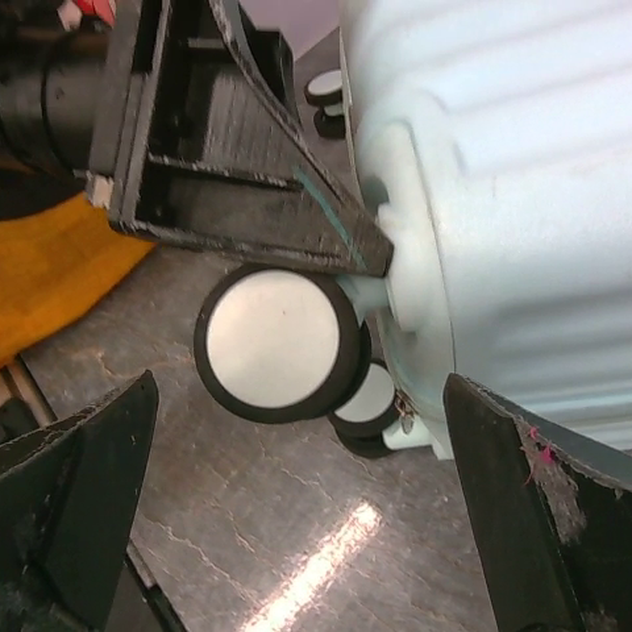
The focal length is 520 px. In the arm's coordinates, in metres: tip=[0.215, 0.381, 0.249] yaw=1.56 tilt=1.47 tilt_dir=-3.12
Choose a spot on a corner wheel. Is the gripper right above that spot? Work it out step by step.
Corner wheel: pixel (273, 340)
Spot straight below the gripper: (317, 413)
Gap right in the picture ≈ -0.011 m
Gap up in the picture ≈ 0.022 m
Picture right, in the arm's axes = (cos(yaw), sin(yaw)) = (cos(1.56), sin(1.56)) = (0.011, 1.000)
Picture up, in the arm's axes = (-sin(yaw), cos(yaw)) = (-1.000, 0.011)
Move = gap right · picture right + gap up · picture up = -0.011 · (0.011, 1.000) + 0.022 · (-1.000, 0.011) = (-0.022, -0.011) m
Target = tip + move = (0.215, 0.381) + (-0.022, -0.011) = (0.193, 0.370) m
Distance to move = √((-0.022)² + (-0.011)²) = 0.025 m
Lined up (within 0.02 m)? 0.025 ≥ 0.02, so no
